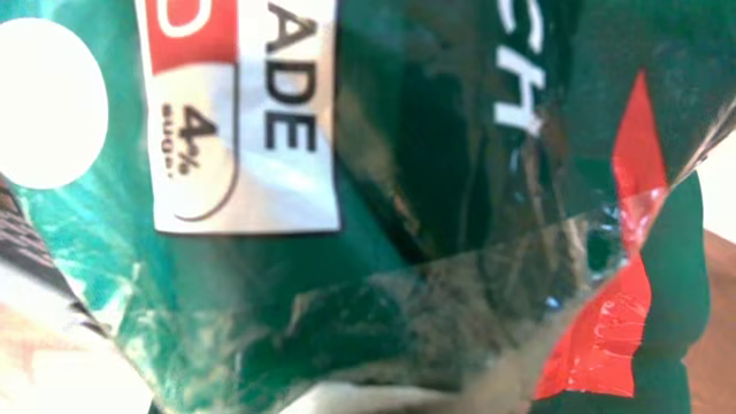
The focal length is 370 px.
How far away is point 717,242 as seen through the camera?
629 millimetres

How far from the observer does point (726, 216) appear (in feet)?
1.987

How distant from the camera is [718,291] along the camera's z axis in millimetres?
594

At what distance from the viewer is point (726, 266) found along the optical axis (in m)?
0.615
